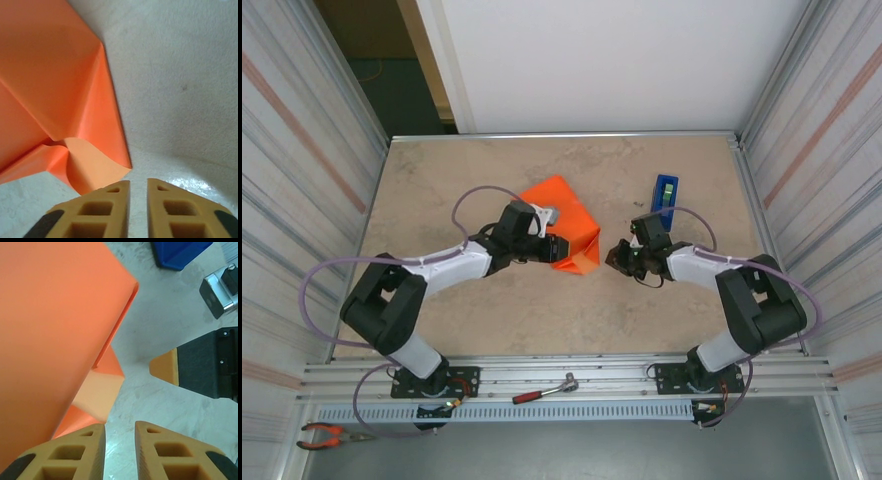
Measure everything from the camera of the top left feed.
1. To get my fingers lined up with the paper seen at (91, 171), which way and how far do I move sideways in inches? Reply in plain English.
Compared with the fingertips, the paper seen at (91, 171) sits off to the side by 1.5 inches to the left.
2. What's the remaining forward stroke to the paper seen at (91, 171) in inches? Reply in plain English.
The paper seen at (91, 171) lies ahead of the gripper tips, along the gripper axis, by 2.0 inches.
